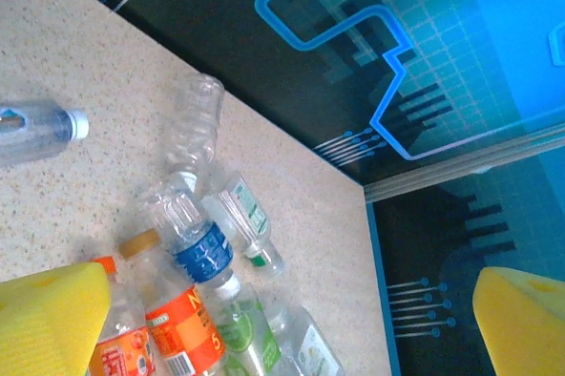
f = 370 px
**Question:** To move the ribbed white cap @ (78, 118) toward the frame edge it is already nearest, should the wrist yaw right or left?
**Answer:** right

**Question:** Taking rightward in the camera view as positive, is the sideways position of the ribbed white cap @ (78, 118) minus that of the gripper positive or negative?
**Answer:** negative

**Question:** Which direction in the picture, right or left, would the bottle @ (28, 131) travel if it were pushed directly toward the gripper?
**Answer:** right

